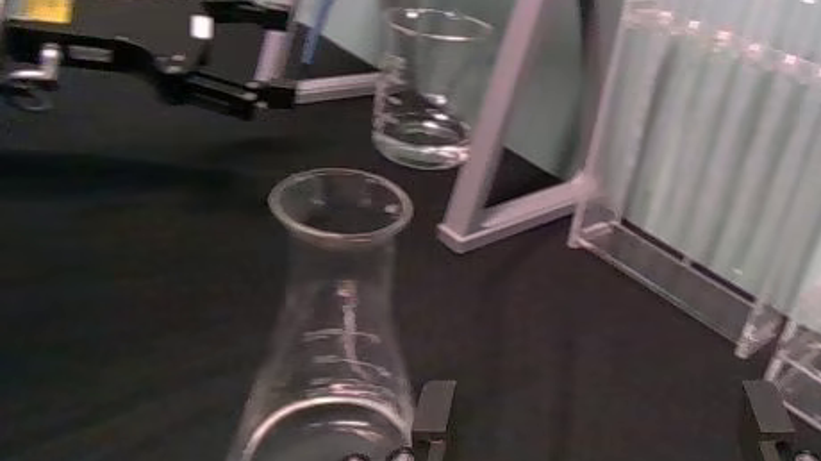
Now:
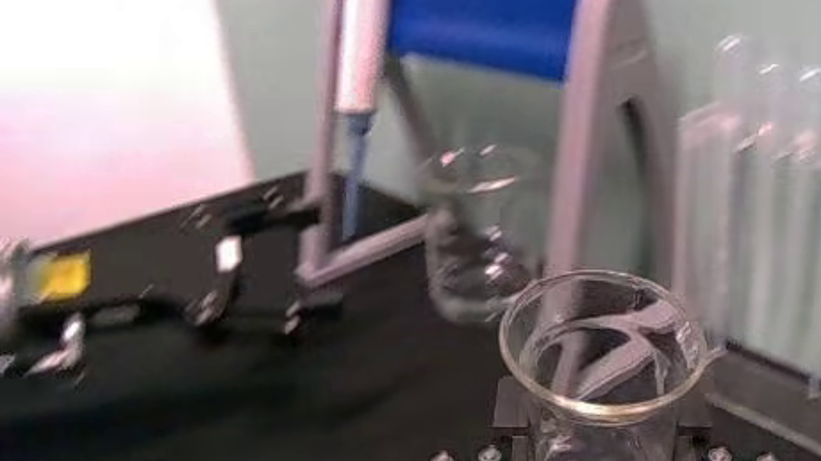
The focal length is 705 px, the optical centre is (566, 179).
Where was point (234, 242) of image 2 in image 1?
[207, 21]
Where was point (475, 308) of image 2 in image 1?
[412, 152]
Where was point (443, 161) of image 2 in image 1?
[406, 14]
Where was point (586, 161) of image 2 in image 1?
[536, 20]
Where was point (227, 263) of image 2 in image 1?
[199, 34]
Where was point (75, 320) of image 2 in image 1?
[53, 48]
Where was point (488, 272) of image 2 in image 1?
[426, 126]
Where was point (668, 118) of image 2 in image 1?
[616, 6]
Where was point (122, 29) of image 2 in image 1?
out of view
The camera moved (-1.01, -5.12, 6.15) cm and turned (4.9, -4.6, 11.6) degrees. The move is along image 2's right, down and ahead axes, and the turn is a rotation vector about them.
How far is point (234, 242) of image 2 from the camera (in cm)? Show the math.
Same point in image 1: (207, 21)
Lens distortion: small
Corrected for the turn = (207, 21) rotated by (-4.9, 4.6, -11.6) degrees = (262, 153)
Disparity in y = 153 - 242 = -89 px
Pixels from centre = 153 - 179 = -26 px
Depth = (focal length × move down - pixels from centre × move ahead) / disparity = (705 × (-5.12) - (-26) × 6.15) / (-89) = (-3609.6 - (-159.9)) / (-89) = -3449.7 / (-89) = 38.8 cm
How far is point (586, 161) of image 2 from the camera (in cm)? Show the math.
Same point in image 1: (536, 20)
Lens distortion: small
Corrected for the turn = (536, 20) rotated by (-4.9, 4.6, -11.6) degrees = (567, 86)
Disparity in y = 86 - 161 = -75 px
Pixels from centre = 86 - 179 = -93 px
Depth = (focal length × move down - pixels from centre × move ahead) / disparity = (705 × (-5.12) - (-93) × 6.15) / (-75) = (-3609.6 - (-571.95)) / (-75) = -3037.65 / (-75) = 40.5 cm
